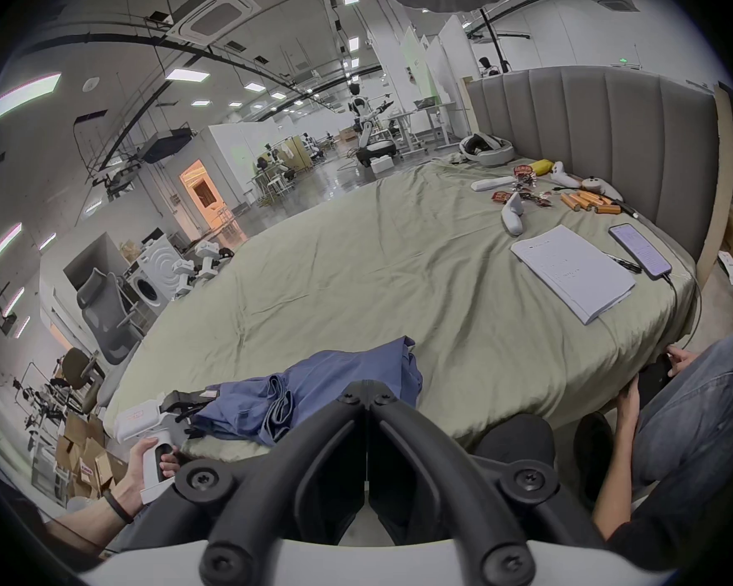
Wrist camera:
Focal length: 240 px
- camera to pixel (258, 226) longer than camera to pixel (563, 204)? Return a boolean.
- True
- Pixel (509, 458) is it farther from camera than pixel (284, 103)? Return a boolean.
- False
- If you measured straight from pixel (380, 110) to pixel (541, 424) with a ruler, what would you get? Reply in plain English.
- ~448.9 cm
